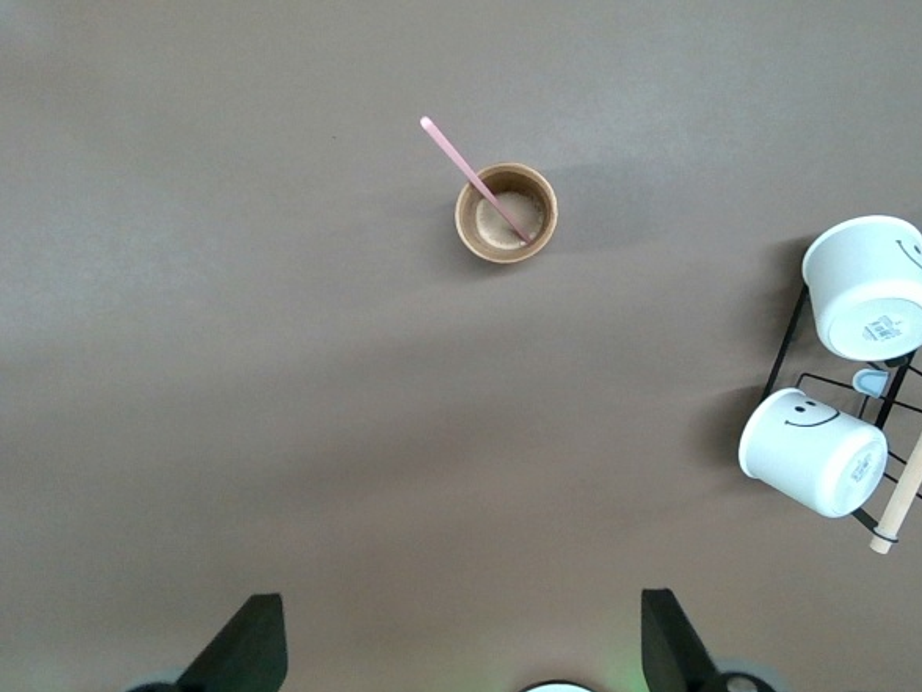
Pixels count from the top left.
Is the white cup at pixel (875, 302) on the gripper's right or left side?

I'm going with right.

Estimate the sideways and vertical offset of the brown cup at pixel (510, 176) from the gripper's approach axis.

It's 1.8 centimetres right and 18.7 centimetres up in the gripper's frame.

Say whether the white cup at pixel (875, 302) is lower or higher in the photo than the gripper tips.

In the photo, the white cup at pixel (875, 302) appears higher than the gripper tips.

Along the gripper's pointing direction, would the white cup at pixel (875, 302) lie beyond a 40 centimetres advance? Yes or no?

no

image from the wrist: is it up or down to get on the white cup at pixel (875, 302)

I'd say up.

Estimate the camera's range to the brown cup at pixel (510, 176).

Approximately 50.4 centimetres.

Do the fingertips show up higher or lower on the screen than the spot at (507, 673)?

The fingertips are higher in the photo.

